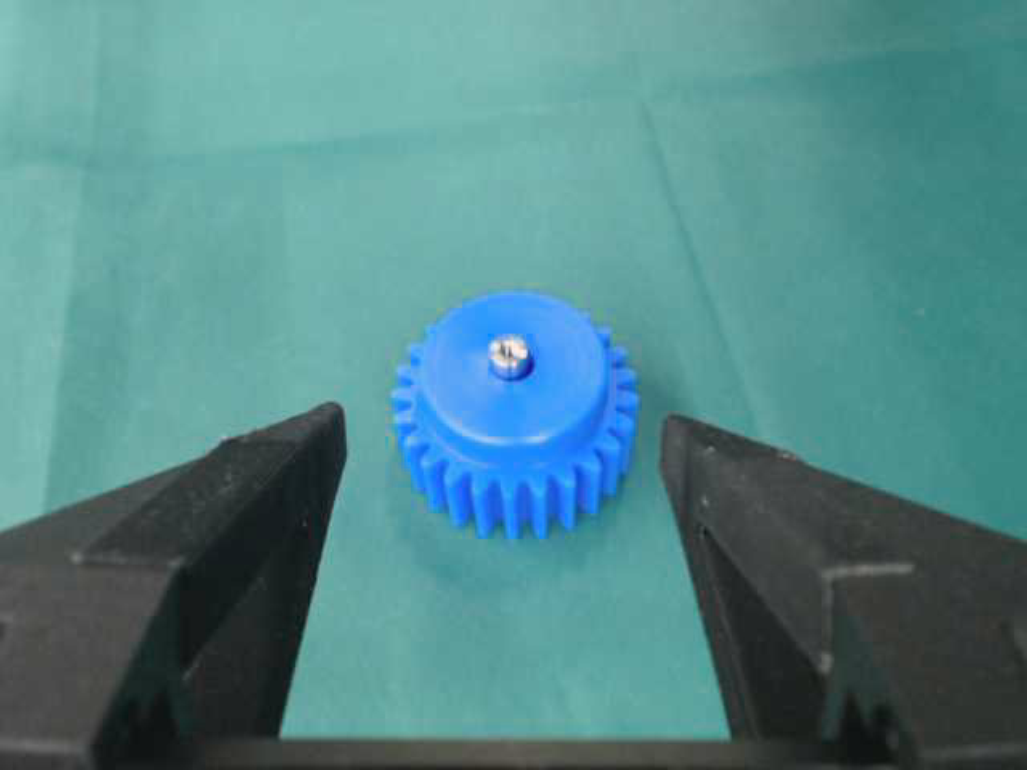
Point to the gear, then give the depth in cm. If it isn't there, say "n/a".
(514, 409), 30.9 cm
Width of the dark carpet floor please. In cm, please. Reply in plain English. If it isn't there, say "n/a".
n/a
